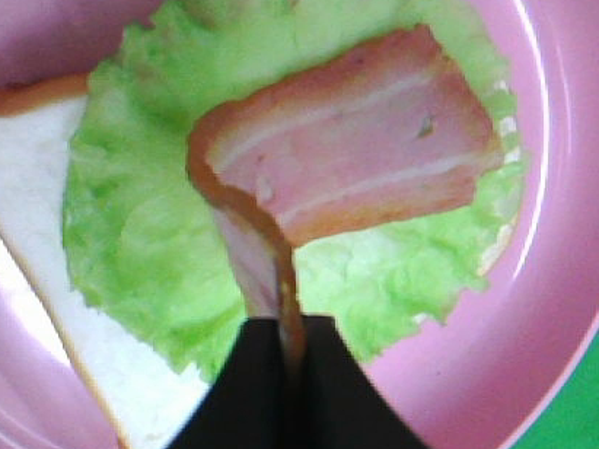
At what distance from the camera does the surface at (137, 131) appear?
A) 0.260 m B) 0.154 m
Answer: B
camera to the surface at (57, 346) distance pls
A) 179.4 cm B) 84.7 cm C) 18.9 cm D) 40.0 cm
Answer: C
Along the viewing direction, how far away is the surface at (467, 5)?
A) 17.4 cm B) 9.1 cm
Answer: A
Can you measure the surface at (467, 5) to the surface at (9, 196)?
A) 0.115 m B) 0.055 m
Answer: A
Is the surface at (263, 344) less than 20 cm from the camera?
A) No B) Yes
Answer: B
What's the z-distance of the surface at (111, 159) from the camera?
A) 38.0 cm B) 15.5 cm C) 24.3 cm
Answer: B
